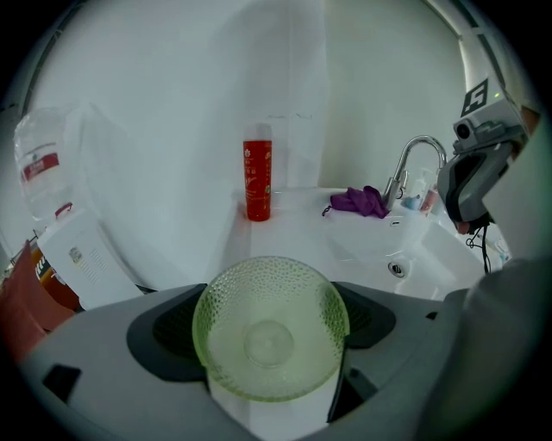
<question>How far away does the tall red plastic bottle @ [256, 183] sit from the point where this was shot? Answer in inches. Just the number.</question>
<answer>10</answer>
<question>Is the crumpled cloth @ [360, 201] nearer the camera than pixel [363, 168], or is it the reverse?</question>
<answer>crumpled cloth @ [360, 201]</answer>
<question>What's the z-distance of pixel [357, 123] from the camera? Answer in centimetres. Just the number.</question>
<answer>39</answer>
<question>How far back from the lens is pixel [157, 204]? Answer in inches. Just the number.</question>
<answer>15</answer>
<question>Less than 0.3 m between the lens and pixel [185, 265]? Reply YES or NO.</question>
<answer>NO</answer>
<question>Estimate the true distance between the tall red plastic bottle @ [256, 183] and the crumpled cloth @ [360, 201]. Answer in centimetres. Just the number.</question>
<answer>29</answer>
